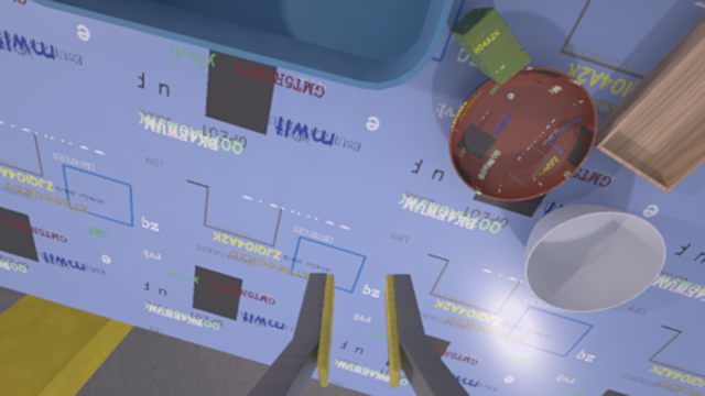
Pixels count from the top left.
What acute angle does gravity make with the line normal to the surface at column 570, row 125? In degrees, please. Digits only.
41
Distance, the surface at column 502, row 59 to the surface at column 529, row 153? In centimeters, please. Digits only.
13
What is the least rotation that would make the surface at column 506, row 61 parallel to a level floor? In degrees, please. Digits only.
0
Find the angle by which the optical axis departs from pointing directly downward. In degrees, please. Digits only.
29
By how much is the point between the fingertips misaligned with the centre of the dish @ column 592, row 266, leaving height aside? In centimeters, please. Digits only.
25
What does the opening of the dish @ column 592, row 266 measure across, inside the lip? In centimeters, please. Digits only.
12
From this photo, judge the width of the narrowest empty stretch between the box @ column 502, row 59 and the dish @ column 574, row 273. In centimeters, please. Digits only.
15
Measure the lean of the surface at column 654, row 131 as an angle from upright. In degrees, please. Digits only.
90
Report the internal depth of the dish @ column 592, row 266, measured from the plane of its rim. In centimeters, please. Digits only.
5
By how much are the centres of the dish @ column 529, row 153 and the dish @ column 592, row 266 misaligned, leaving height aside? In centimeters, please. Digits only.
14
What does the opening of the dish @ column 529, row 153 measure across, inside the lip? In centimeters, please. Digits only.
12
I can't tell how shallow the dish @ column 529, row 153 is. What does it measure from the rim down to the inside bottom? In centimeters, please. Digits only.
3
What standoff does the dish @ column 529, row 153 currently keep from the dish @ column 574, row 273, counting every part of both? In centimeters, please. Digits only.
3
